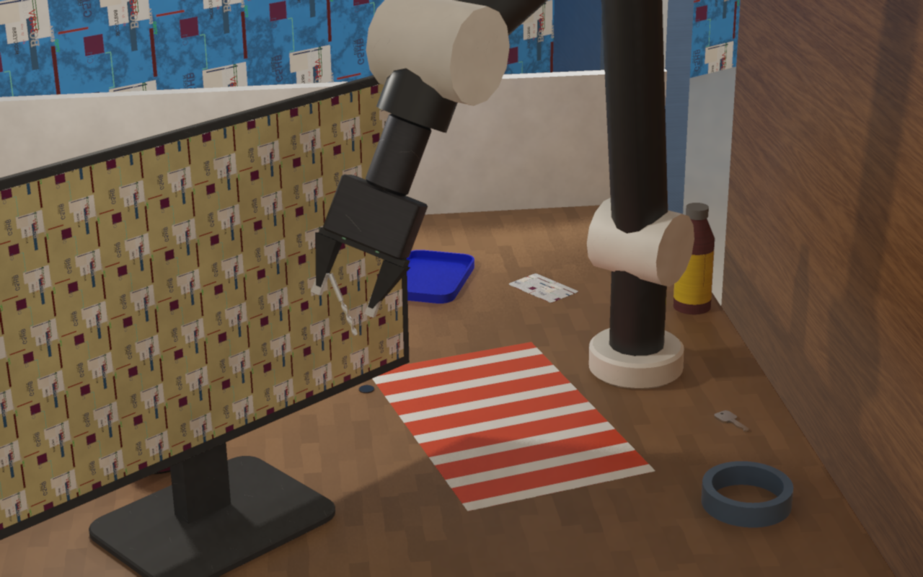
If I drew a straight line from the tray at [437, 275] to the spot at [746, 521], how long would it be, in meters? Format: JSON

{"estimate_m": 0.73}

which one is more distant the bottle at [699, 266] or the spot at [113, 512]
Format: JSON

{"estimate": "bottle at [699, 266]"}

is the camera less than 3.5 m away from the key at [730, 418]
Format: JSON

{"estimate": true}

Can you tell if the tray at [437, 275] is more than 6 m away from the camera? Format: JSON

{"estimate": false}

